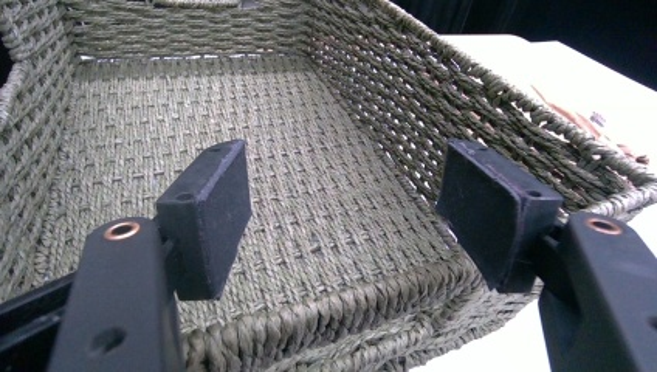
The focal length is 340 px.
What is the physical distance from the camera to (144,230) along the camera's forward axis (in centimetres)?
7.1

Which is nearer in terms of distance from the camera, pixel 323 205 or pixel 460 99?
pixel 460 99

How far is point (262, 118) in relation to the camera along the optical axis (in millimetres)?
322

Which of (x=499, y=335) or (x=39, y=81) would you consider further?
(x=39, y=81)

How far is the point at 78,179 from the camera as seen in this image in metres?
0.234

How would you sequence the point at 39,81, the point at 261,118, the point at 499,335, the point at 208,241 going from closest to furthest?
the point at 208,241
the point at 499,335
the point at 39,81
the point at 261,118

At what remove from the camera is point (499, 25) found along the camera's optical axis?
137.1 cm

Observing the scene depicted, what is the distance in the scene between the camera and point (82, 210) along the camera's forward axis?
21.7 centimetres

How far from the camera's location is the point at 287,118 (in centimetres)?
32.7

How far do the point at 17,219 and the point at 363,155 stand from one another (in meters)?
0.237

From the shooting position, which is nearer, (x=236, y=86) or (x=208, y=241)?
(x=208, y=241)

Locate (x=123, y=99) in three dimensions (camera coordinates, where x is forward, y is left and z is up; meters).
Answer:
(0.308, 0.189, 0.079)

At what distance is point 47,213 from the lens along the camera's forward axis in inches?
8.29

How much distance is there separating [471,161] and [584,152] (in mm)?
96

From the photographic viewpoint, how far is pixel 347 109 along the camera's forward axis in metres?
0.350

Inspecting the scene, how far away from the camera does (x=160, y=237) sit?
0.072 m

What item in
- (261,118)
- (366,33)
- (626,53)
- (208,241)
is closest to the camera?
(208,241)

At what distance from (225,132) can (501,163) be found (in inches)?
9.89

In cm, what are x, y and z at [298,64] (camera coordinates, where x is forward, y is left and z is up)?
(41.4, 3.6, 15.0)

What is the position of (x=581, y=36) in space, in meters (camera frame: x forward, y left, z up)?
(1.094, -0.838, 0.491)

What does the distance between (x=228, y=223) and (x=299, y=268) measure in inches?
4.98

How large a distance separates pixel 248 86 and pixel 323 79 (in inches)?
3.46

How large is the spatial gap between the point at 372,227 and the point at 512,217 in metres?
0.167
